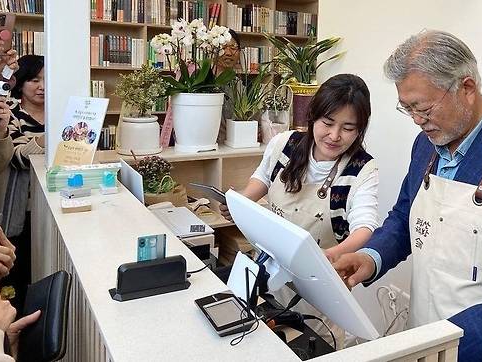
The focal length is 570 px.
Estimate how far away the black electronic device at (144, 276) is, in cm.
119.4
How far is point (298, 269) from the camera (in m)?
1.11
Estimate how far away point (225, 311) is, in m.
1.08
